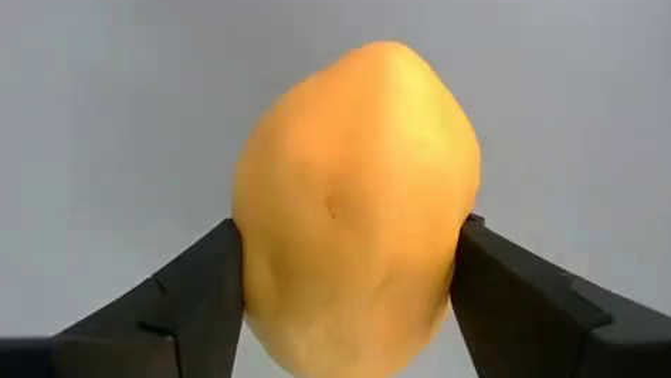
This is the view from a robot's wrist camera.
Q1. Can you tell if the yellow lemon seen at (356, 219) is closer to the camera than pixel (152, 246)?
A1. yes

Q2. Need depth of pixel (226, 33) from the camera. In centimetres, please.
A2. 14.9 centimetres

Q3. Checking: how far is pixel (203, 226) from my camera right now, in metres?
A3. 0.167 metres

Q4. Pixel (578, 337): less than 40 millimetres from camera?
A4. no

